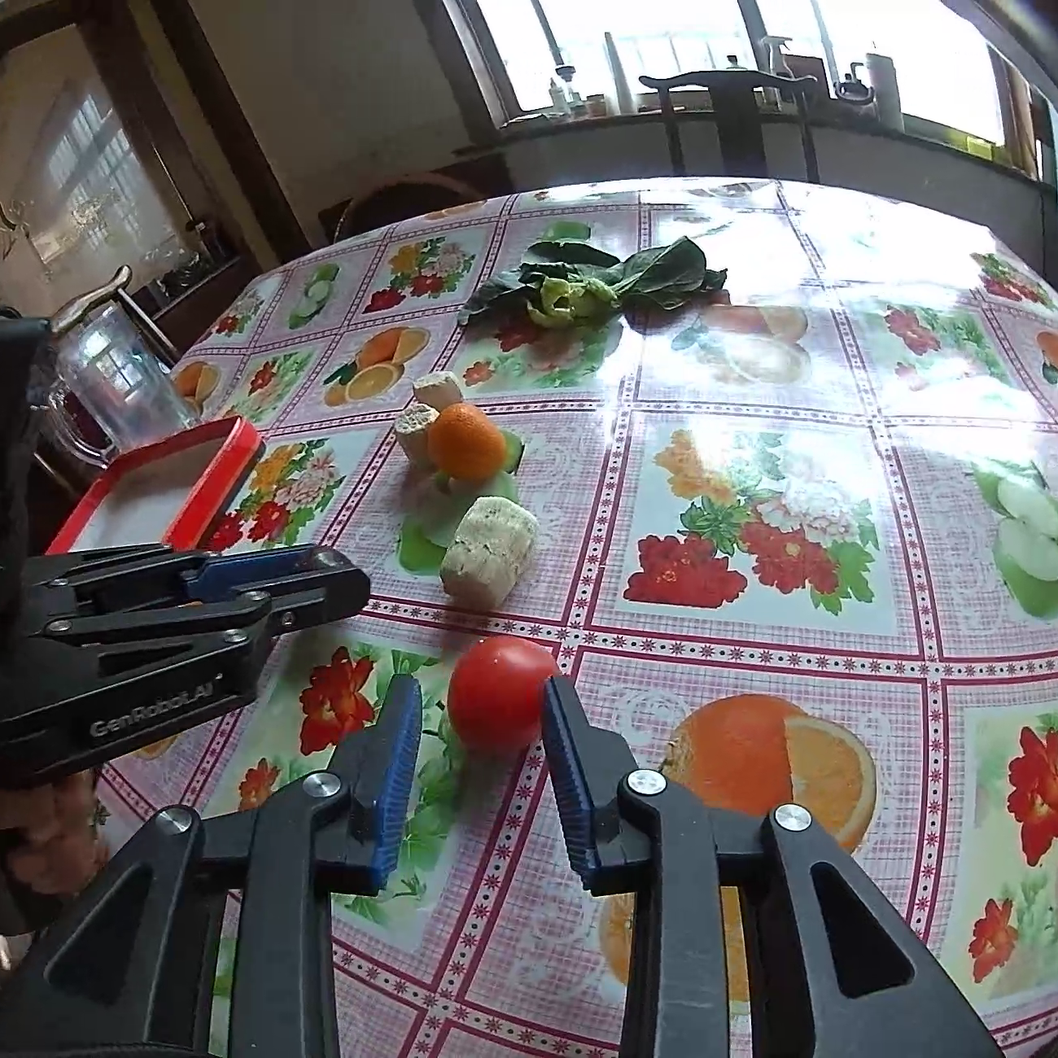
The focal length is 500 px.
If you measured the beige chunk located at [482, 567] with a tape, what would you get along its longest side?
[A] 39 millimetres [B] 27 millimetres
A

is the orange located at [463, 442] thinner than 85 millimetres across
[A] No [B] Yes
B

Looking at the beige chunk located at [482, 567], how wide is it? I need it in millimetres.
25 millimetres.

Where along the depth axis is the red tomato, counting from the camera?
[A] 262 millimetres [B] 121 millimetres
B

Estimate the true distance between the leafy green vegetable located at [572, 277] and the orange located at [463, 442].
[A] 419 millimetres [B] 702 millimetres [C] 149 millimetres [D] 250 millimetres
C

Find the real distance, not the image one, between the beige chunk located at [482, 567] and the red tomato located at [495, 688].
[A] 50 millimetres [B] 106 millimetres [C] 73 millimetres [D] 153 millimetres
A

